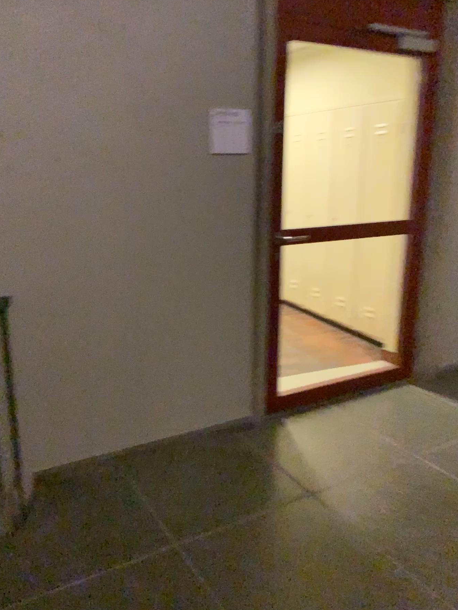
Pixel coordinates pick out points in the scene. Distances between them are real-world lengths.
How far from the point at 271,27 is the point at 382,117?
1.73 m

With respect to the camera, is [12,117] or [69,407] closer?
[12,117]

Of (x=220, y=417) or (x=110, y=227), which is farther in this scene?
(x=220, y=417)

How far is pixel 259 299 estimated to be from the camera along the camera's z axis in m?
2.93

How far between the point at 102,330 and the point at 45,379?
33cm

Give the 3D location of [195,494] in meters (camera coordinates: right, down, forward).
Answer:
(-0.15, 0.85, 2.47)

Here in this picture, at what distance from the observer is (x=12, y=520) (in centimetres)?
237

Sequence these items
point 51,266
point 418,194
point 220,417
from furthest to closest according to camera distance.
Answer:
point 418,194 → point 220,417 → point 51,266

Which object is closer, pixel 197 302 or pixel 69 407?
pixel 69 407

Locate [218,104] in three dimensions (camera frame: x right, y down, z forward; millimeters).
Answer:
(-52, -952, 2587)

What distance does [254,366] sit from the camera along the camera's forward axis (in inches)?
119

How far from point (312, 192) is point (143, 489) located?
3267 mm

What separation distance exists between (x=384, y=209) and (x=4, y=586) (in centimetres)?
342

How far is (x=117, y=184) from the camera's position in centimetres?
243

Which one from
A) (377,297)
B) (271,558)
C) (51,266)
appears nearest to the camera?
(271,558)

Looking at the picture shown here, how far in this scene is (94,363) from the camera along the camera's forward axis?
8.46 ft

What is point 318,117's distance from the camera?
15.6ft

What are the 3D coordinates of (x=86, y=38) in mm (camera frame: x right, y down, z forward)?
(-584, -1099, 2227)

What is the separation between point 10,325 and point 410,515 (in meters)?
1.89

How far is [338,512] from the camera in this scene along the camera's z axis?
2.36 m

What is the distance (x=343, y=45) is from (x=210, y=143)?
98 centimetres

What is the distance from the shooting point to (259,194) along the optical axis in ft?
9.13

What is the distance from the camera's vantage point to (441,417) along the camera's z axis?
3.23m
